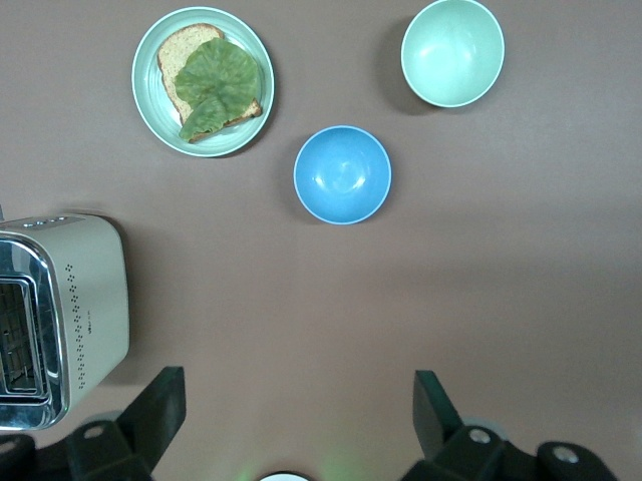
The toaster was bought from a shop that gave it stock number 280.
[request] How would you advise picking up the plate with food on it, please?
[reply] Keep it level, gripping the rim
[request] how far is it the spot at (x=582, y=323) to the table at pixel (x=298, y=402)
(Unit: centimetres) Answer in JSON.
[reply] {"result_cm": 49.2}
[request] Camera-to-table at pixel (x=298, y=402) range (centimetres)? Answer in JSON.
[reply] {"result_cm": 66.5}
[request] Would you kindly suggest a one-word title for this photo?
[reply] Kitchenware
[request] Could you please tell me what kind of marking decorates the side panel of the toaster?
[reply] Small dark dots
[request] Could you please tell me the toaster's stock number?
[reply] Stock number 280
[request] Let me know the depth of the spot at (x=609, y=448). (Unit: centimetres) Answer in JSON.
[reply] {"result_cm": 68.2}
